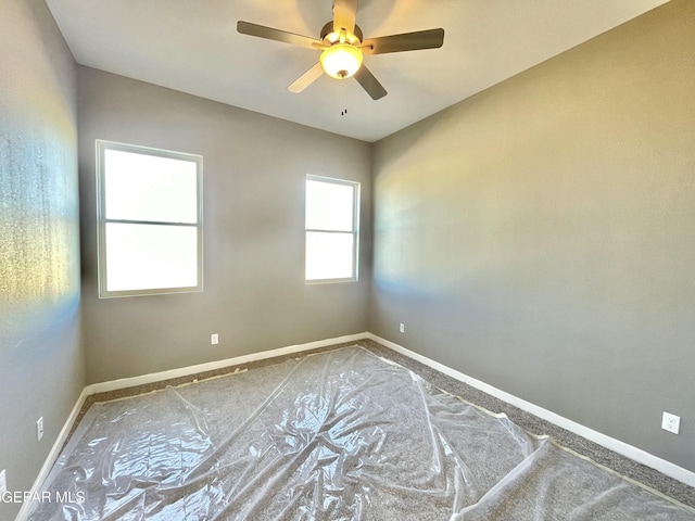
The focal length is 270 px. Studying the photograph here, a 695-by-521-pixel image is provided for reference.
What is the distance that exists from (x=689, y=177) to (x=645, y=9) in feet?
3.67

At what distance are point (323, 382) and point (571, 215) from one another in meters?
2.67

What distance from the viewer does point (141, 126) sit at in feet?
8.54

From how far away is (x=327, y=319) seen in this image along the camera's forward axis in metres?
3.87

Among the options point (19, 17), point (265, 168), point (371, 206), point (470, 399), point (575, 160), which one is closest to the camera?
point (19, 17)

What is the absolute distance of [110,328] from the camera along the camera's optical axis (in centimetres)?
256

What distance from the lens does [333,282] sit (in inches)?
154

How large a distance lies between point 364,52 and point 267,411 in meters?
2.78

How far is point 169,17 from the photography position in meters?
1.86

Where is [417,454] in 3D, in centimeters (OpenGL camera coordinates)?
(47, -131, -183)

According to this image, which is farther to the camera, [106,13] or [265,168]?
[265,168]

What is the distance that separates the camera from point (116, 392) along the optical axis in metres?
2.54

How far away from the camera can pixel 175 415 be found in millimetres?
2211

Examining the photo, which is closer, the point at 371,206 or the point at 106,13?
the point at 106,13

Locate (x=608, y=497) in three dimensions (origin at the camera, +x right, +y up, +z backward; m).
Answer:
(1.48, -1.34, -1.53)

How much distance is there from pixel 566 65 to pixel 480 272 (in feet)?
5.94

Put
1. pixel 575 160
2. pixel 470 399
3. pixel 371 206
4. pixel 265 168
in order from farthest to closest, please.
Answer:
pixel 371 206
pixel 265 168
pixel 470 399
pixel 575 160

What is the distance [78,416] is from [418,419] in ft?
9.03

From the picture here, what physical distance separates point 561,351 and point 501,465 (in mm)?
1056

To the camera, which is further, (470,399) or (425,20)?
(470,399)

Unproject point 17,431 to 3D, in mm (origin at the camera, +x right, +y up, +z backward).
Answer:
(-1614, -837, -1321)

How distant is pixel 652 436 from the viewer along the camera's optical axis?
1.79 metres

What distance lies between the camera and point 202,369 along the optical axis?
2975mm
